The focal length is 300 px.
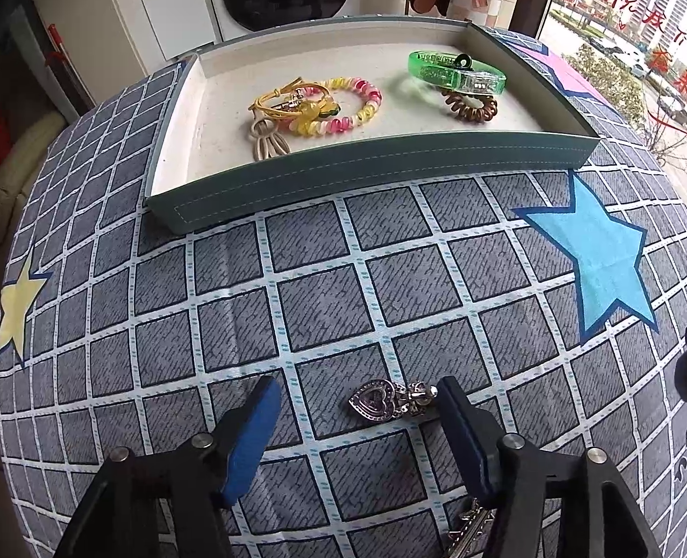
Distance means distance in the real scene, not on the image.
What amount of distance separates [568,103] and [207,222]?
0.268m

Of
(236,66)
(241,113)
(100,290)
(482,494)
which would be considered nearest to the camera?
(482,494)

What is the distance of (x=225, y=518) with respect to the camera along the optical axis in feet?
0.314

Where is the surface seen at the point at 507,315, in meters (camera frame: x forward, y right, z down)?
(0.128, 0.078, 0.016)

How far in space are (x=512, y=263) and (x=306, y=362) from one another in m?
0.114

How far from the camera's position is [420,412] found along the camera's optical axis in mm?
113

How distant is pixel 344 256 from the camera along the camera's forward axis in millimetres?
144

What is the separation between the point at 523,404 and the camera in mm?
111

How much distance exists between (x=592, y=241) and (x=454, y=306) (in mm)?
115

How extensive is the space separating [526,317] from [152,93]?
0.403m

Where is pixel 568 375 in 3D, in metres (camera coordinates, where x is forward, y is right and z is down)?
(0.114, 0.112, 0.046)

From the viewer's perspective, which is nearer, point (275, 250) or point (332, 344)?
point (332, 344)

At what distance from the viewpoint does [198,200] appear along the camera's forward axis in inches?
5.25

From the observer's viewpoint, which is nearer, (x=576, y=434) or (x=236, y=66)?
(x=576, y=434)

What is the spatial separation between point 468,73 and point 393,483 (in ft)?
0.775

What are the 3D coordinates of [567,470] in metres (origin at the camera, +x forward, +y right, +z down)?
(0.054, 0.063, 0.053)

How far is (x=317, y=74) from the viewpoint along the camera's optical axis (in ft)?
0.697

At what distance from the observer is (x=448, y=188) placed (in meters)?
0.159

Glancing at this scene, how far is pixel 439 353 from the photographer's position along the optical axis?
123mm

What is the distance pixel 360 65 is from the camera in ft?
0.712

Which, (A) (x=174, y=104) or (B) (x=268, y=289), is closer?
(B) (x=268, y=289)

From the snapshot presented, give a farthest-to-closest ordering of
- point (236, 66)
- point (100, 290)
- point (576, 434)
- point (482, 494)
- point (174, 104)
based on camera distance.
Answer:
point (236, 66) → point (174, 104) → point (100, 290) → point (576, 434) → point (482, 494)

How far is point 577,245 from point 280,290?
172mm
